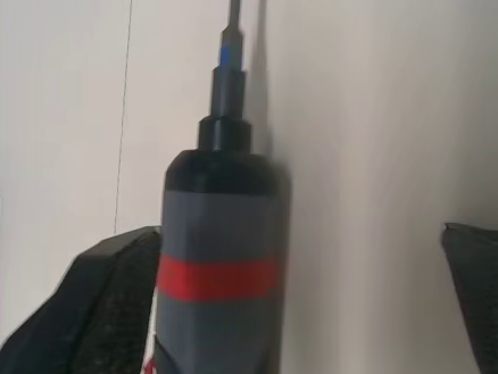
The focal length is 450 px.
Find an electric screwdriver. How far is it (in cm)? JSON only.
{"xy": [216, 312], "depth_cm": 11.7}
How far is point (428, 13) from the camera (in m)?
0.100
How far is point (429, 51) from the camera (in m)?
0.100
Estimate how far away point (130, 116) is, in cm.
18.6
